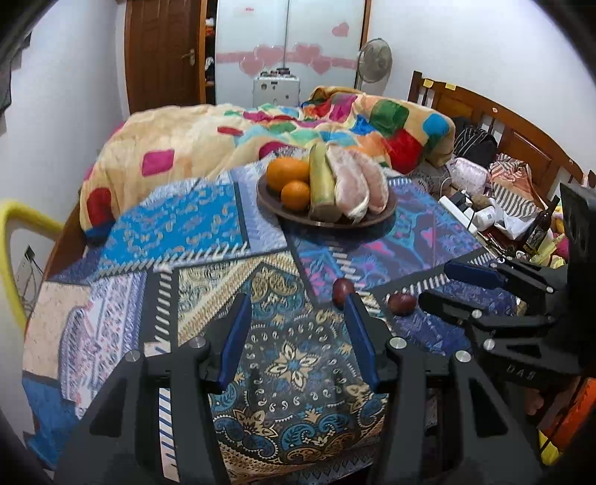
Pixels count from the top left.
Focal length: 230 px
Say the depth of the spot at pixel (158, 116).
58.8 centimeters
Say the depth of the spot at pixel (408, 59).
123.7 centimeters
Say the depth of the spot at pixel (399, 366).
6.2 centimeters
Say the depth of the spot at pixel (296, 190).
26.0 centimeters
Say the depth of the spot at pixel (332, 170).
25.4 centimeters
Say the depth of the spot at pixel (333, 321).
18.1 centimeters
